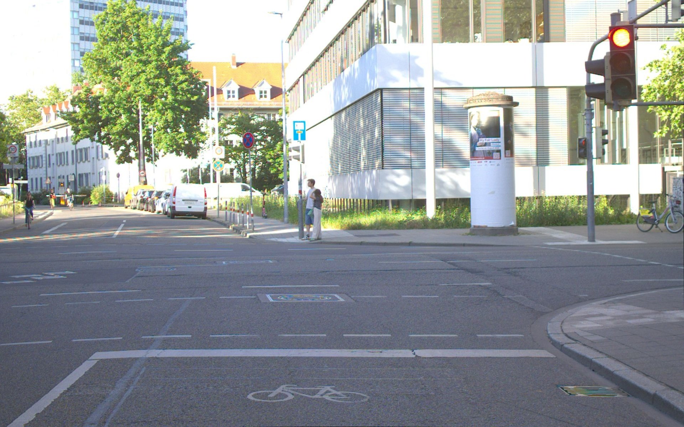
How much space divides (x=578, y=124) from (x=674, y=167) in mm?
4259

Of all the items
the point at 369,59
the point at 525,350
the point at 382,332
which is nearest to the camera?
the point at 525,350

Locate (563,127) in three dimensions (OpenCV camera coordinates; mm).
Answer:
(8728, -3162, 47730)

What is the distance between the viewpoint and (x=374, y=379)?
32.8 feet

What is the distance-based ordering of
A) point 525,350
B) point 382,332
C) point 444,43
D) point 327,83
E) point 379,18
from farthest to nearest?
point 327,83, point 379,18, point 444,43, point 382,332, point 525,350

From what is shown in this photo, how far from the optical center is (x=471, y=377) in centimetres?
1029

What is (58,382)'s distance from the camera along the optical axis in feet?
32.8

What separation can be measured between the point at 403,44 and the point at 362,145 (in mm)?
10204

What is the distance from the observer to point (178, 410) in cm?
852

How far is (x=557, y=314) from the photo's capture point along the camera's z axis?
14999 millimetres

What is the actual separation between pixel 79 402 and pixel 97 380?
1116 millimetres

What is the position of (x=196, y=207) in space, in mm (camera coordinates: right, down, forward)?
(-7385, -67, 62809)

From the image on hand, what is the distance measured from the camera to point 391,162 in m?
47.5

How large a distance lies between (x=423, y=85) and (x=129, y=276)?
27225 millimetres

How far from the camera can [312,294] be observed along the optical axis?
17.4 m

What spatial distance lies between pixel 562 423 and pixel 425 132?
3909 centimetres

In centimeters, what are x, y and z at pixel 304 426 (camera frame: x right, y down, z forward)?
(-23, 142, 803)

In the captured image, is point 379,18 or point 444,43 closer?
point 444,43

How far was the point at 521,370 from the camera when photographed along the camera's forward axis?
10.7 metres

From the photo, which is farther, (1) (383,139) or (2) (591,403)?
(1) (383,139)

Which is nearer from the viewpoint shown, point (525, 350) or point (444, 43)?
point (525, 350)

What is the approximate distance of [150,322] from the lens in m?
14.1

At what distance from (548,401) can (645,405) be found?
74 cm
